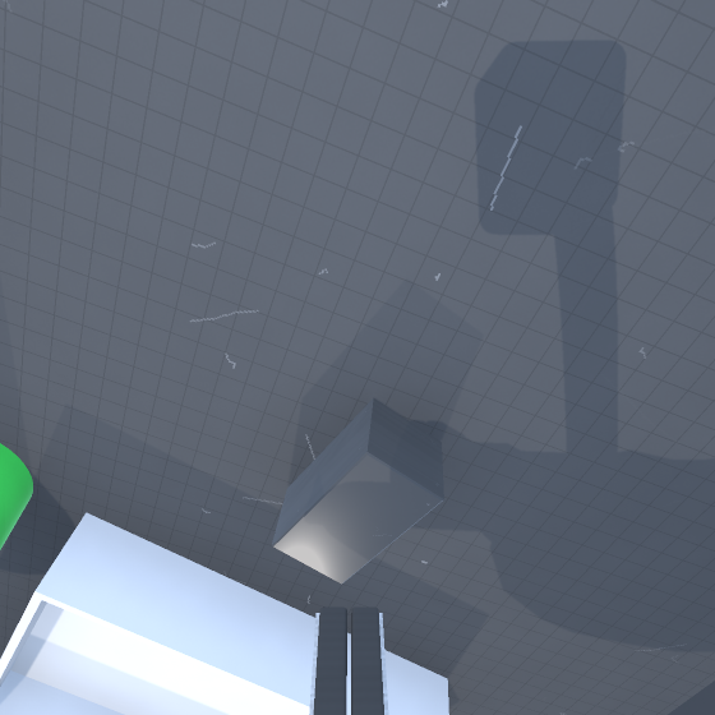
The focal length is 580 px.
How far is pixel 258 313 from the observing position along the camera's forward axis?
0.679ft

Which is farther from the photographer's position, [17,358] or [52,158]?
[17,358]

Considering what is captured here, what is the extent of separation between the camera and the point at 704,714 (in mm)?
548

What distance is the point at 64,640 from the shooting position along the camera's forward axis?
0.327 meters

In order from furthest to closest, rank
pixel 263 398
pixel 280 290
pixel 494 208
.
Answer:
pixel 263 398 > pixel 280 290 > pixel 494 208

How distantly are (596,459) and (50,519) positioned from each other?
25.0cm

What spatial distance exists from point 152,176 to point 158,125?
16mm

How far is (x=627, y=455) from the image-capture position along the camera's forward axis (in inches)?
8.85

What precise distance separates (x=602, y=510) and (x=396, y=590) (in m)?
0.105

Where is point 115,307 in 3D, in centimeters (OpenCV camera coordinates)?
(-8.8, -1.8, 21.1)

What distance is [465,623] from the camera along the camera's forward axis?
29.0cm

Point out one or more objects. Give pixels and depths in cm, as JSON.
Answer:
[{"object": "tray", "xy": [179, 624], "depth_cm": 25.8}, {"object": "block", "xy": [360, 493], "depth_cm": 20.4}]

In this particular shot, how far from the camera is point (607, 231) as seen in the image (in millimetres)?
180

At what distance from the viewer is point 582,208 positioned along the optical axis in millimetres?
177

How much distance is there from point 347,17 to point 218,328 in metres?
0.110

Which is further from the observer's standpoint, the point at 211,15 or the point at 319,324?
the point at 319,324

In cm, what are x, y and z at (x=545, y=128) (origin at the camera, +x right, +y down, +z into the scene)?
(5.4, -6.6, 16.6)

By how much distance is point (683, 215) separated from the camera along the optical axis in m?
0.175
